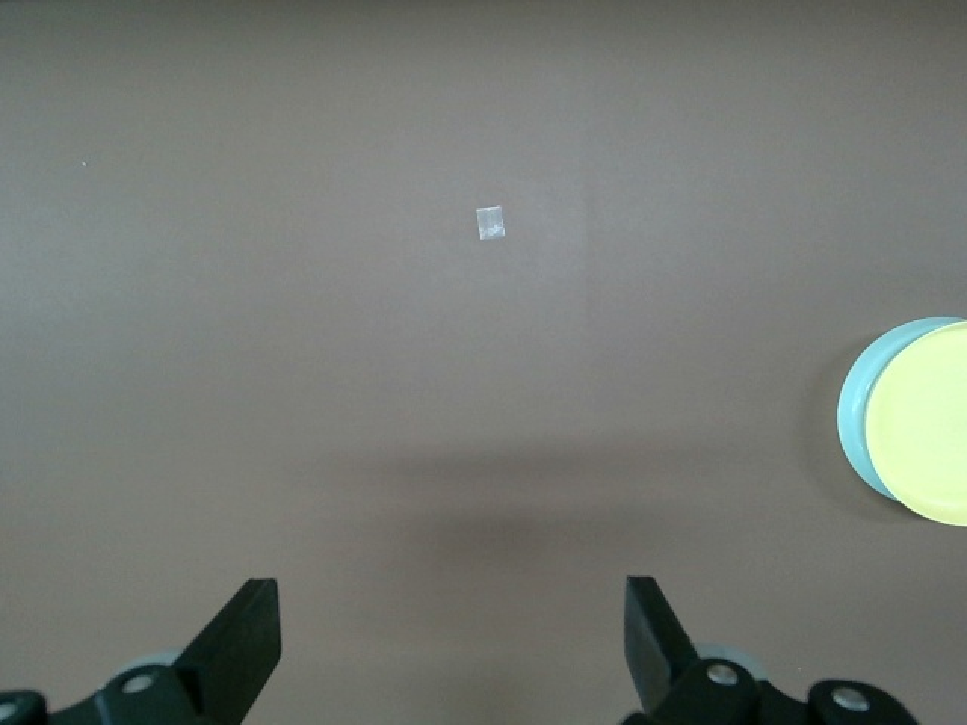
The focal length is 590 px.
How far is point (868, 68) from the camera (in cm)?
52.1
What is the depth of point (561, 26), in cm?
54.0
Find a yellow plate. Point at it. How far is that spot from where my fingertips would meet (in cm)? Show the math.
Where the fingertips would meet: at (451, 590), depth ≈ 16.4 cm
Yellow plate: at (929, 431), depth ≈ 51.6 cm
Forward = object depth - fingertip depth = 51.6 - 16.4 = 35.2 cm
Right of the fingertips ≈ 40.3 cm
Down from the fingertips ≈ -0.7 cm
Distance = √(forward² + right² + down²) = √(35.2² + 40.3² + (-0.7)²) = 53.5 cm
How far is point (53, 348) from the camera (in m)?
0.614
